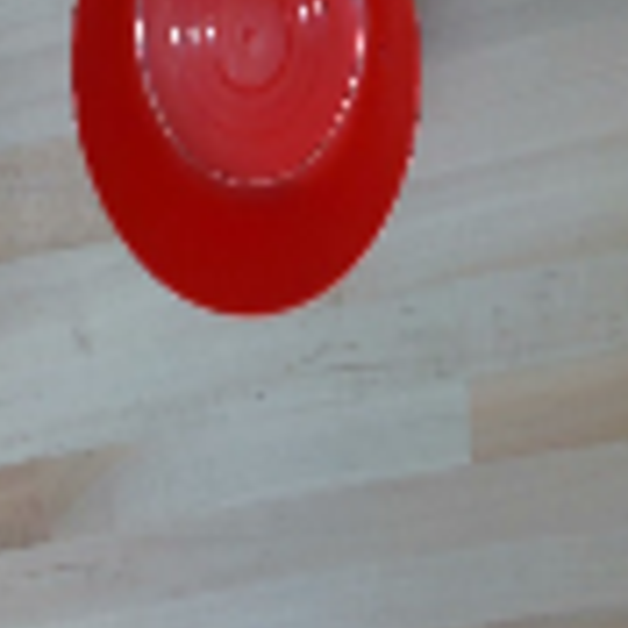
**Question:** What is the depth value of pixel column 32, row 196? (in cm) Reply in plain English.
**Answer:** Around 36.2 cm.

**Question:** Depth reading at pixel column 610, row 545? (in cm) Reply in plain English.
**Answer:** I'd say 43.7 cm.

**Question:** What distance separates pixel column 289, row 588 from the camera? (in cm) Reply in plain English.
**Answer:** Approximately 43.6 cm.

